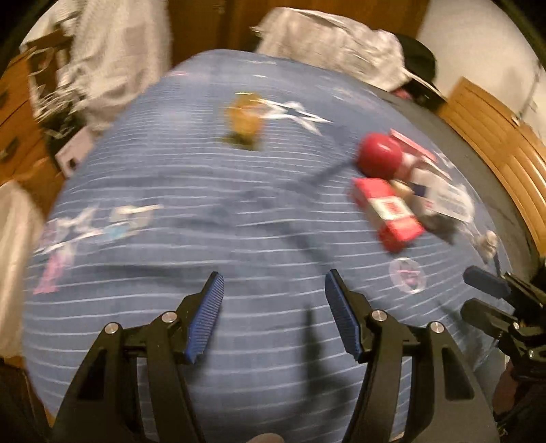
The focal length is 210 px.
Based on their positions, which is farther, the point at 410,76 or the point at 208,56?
the point at 410,76

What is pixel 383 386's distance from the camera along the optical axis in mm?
40

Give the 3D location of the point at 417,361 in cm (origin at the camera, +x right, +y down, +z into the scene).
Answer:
(5.5, 5.2, 5.4)

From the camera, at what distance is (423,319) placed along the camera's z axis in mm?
147

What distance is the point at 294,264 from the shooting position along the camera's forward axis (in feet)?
0.516

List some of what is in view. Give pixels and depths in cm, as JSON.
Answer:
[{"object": "yellow-brown wrapper", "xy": [243, 115], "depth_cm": 22.9}, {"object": "red round cap", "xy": [379, 155], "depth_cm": 25.3}, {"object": "blue bedspread", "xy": [205, 177], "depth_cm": 19.7}]

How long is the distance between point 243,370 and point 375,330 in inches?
3.21

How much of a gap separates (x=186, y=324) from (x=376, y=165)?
284mm

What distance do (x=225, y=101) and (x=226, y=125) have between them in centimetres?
10.4

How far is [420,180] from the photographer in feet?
0.679

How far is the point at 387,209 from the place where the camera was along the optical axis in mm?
197

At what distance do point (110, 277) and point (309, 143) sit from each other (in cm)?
29.7

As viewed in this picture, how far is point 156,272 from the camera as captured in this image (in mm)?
123

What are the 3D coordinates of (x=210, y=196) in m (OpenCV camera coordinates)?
(-0.060, -0.028, 0.183)

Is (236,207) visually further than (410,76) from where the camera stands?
No

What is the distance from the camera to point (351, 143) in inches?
13.29

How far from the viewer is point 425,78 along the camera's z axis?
104.4 centimetres

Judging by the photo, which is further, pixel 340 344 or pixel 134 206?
pixel 134 206
